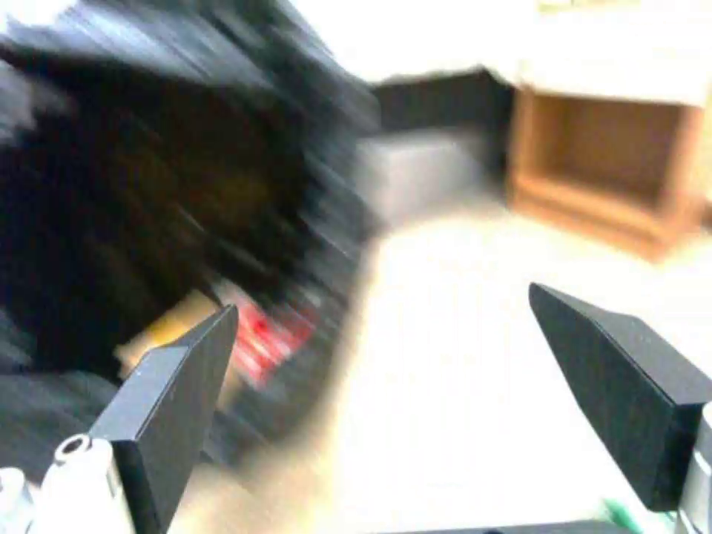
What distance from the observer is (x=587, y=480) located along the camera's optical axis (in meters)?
0.433

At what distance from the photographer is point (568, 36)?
89.1 centimetres

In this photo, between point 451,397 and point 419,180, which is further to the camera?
point 419,180

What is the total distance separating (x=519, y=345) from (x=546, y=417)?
0.453 ft

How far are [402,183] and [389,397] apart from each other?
19.65 inches

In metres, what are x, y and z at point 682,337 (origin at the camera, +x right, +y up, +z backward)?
(0.587, -0.101, -0.656)

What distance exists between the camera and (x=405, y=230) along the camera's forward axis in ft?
3.180

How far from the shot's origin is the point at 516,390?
0.550 metres

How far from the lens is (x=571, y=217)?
0.990m

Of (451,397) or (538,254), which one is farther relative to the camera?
(538,254)

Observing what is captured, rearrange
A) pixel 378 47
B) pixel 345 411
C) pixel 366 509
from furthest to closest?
pixel 378 47, pixel 345 411, pixel 366 509

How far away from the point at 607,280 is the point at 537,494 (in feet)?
1.818

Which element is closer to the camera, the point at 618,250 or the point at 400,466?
the point at 400,466

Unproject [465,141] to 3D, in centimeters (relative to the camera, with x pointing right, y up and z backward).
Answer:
(30.7, 25.7, -102.9)

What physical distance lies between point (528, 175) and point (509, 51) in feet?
0.952

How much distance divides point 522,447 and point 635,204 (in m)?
0.712

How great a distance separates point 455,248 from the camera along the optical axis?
0.947 meters

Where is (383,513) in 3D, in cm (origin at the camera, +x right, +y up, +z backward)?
(3.1, -20.6, -40.1)

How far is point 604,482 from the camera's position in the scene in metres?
0.429

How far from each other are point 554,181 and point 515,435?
2.560 feet

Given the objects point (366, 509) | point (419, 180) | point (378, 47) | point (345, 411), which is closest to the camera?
point (366, 509)

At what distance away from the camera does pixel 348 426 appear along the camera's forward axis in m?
0.495

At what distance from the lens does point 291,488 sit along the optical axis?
423mm
